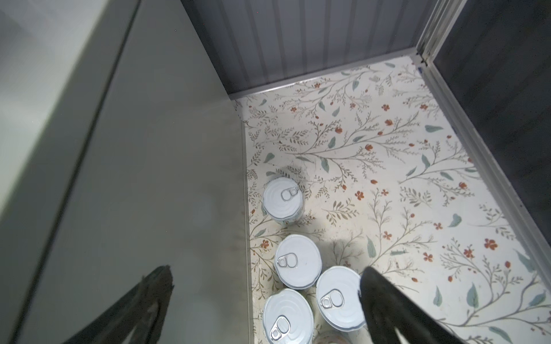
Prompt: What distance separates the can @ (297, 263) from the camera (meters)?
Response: 0.307 m

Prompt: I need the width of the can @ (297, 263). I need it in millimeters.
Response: 75 mm

